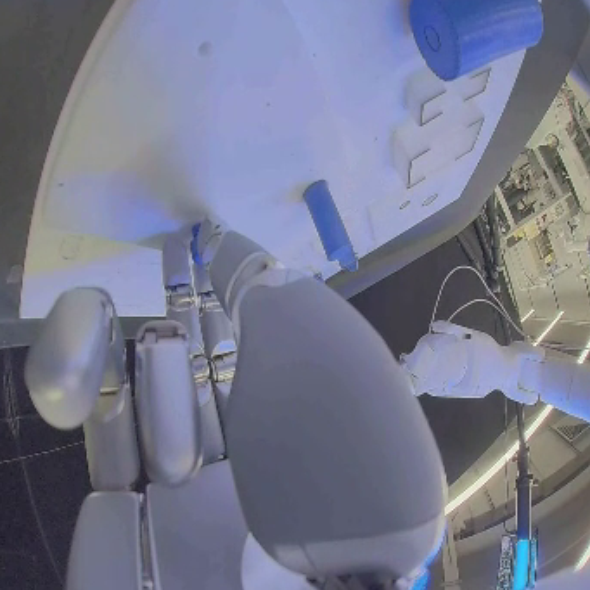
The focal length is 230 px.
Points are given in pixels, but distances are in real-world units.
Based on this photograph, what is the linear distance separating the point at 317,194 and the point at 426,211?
0.251 m

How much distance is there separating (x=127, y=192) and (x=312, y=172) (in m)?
0.110

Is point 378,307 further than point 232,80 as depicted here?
Yes

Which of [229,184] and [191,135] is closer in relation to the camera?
[191,135]

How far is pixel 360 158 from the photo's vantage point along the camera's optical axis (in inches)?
6.03

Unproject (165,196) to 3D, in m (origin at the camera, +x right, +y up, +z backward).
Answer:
(-0.067, 0.043, -0.106)

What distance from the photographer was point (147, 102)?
63 millimetres

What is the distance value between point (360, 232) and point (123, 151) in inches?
9.71

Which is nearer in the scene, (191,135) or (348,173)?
(191,135)

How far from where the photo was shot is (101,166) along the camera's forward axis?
2.81 inches

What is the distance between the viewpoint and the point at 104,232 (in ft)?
0.333

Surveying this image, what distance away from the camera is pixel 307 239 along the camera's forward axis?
0.760ft

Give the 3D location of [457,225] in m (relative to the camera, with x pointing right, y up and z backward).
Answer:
(0.436, 0.152, -0.538)

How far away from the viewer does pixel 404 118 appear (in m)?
0.133

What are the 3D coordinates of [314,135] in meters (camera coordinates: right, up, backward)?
(0.012, 0.071, -0.120)

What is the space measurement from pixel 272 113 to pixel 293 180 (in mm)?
50

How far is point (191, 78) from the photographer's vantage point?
65 mm

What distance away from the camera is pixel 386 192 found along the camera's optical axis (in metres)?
0.209

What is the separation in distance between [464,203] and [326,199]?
0.407 m

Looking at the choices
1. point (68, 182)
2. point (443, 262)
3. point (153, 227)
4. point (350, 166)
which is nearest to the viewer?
point (68, 182)

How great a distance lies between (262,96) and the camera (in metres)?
0.087

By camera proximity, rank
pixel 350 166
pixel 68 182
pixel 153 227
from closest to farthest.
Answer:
pixel 68 182
pixel 153 227
pixel 350 166
